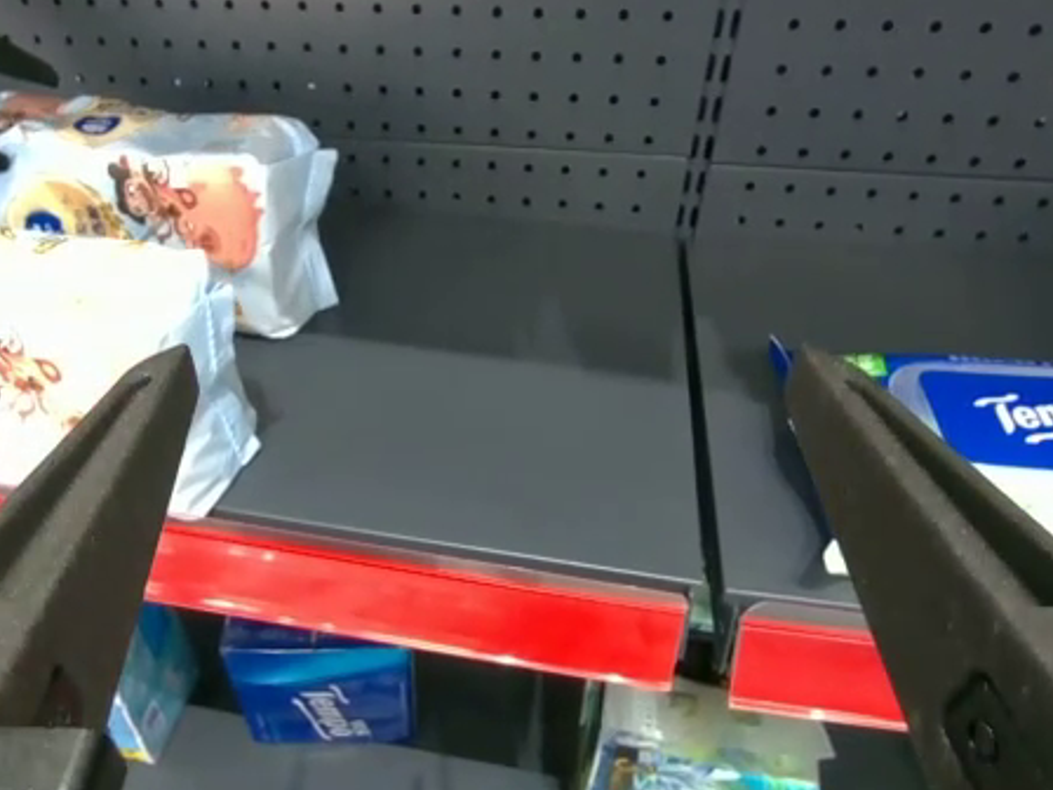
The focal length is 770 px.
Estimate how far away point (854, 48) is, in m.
0.431
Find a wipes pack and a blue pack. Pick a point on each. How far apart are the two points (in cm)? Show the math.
Wipes pack: at (208, 184), depth ≈ 37.9 cm
Blue pack: at (323, 685), depth ≈ 58.1 cm
Offset across the image ≈ 32.4 cm
Depth offset = 58.1 - 37.9 = 20.2 cm
Distance = √(offset across the image² + depth offset²) = √(32.4² + 20.2²) = 38.2 cm
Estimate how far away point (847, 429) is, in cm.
10.4
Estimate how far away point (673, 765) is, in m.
0.466
